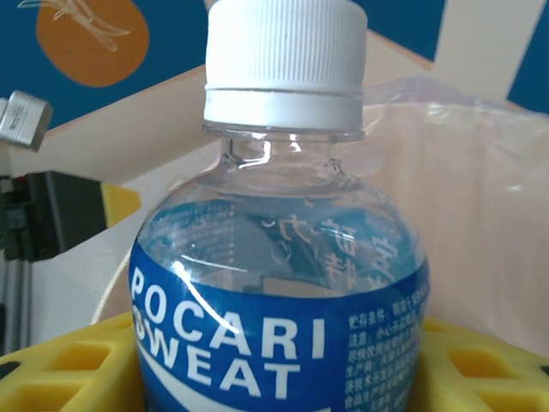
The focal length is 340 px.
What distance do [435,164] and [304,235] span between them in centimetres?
17.9

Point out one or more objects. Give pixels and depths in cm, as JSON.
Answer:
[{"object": "Pocari bottle", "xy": [279, 293], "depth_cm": 5.6}]

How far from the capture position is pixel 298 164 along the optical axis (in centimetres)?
7.6

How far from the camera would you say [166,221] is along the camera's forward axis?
0.072 m

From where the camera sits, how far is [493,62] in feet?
1.380

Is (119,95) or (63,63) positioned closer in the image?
(63,63)

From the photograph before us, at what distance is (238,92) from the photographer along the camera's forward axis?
2.79 inches

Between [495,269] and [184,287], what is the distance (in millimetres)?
247

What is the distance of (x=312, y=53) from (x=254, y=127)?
1.9 cm

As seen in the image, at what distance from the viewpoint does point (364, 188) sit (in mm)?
82

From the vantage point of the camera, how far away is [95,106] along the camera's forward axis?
23.67 inches

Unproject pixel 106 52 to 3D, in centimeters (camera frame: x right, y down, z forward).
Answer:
(-27.5, -25.4, 55.4)

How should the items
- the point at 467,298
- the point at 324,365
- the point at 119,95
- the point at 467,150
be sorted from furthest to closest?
the point at 119,95 → the point at 467,298 → the point at 467,150 → the point at 324,365

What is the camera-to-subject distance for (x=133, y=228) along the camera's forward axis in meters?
0.580

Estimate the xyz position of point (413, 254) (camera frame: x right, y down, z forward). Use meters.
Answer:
(0.030, 0.010, 0.071)

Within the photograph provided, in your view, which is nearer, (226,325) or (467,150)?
(226,325)

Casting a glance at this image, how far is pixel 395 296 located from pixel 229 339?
1.19 inches

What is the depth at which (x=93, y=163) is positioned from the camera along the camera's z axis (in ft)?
2.196
